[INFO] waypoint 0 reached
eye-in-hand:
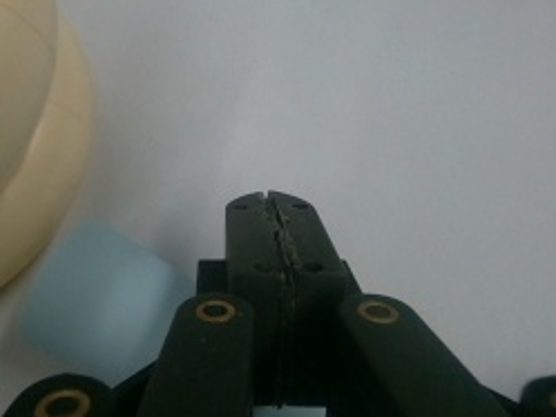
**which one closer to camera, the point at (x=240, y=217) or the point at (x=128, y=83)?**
the point at (x=240, y=217)

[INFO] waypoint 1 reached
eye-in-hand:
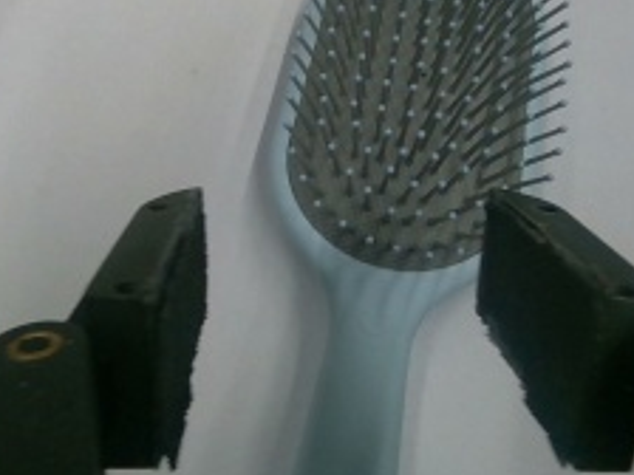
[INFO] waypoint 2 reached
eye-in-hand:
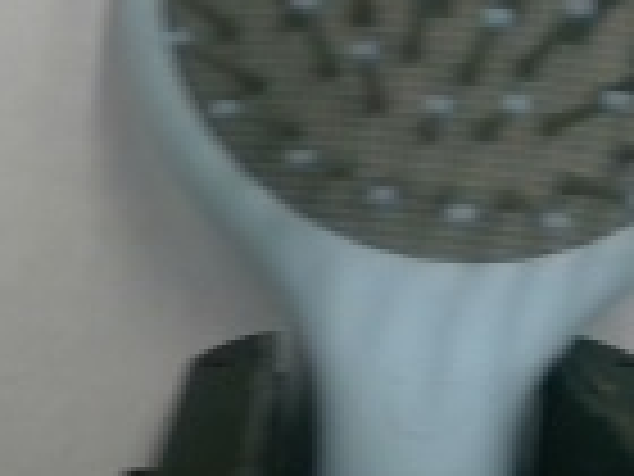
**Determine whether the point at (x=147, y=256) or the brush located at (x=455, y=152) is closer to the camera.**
the brush located at (x=455, y=152)

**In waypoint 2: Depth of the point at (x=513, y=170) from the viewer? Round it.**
4 inches

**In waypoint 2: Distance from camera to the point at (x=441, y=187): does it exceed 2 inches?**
yes

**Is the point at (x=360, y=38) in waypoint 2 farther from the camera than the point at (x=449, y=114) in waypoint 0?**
no

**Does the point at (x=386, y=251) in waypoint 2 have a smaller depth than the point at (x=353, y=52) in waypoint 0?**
yes

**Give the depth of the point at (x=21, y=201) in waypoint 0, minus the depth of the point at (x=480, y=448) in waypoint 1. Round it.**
-3 inches

